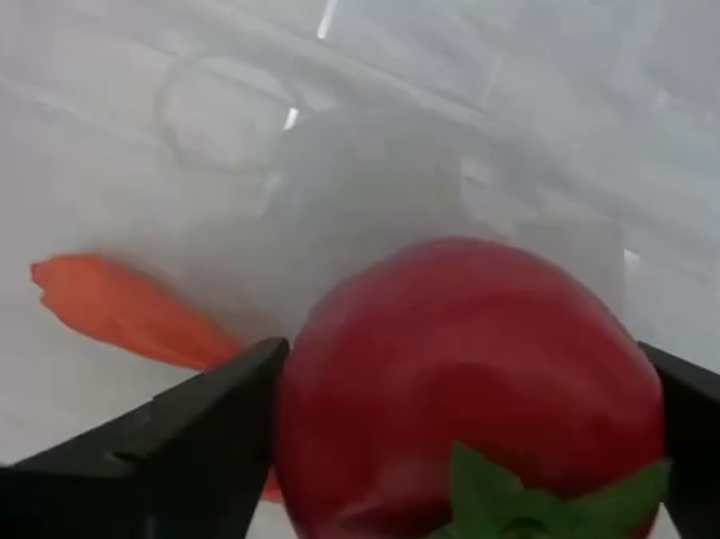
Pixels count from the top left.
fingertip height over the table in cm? 1.7 centimetres
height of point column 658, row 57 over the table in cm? 0.0 centimetres
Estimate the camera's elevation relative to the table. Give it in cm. 12.0 centimetres
